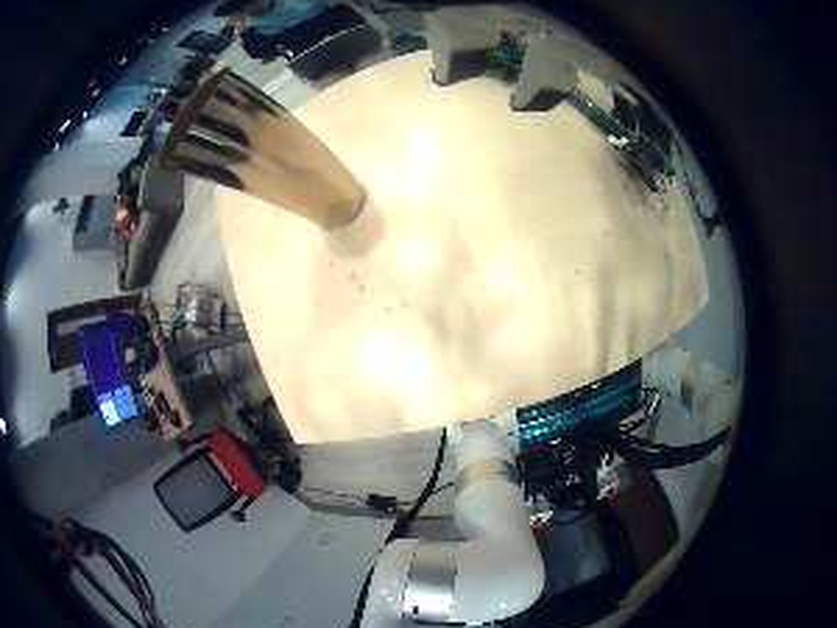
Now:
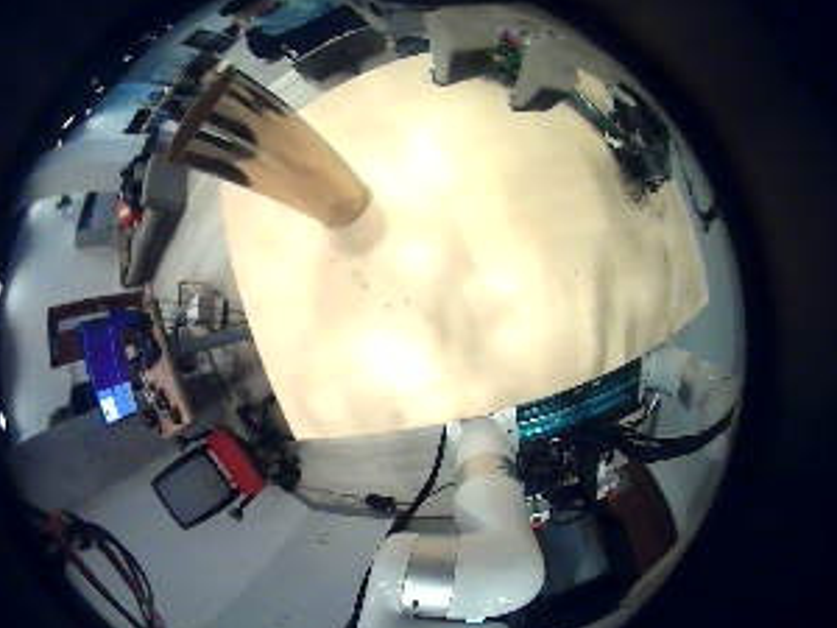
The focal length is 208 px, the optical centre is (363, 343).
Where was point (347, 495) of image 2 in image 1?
[347, 495]
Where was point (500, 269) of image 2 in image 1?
[500, 270]
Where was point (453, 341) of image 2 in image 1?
[452, 343]
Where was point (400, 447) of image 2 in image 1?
[400, 448]
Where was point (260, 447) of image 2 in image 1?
[261, 449]
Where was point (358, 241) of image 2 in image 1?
[356, 242]
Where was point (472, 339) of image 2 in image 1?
[472, 340]
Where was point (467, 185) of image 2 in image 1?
[466, 185]
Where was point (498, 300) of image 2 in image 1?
[497, 301]
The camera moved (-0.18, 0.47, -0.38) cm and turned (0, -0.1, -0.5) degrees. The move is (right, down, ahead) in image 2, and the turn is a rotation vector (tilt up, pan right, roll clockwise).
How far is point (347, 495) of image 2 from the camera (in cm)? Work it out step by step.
Match in image 1: (347, 495)
Lens distortion: too large to triangulate
Estimated depth ≈ 146.5 cm
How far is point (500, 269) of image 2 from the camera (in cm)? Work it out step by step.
Match in image 1: (500, 270)
Lens distortion: too large to triangulate
Estimated depth ≈ 26.4 cm
